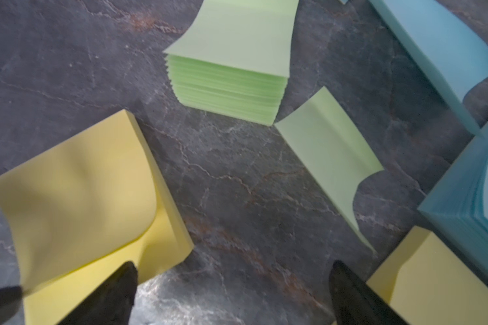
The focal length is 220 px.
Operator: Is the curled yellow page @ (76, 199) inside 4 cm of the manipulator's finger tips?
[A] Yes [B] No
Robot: B
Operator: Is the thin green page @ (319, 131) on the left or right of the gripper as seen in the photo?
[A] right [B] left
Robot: A
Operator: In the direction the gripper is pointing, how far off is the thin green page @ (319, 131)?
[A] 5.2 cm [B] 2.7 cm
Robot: A
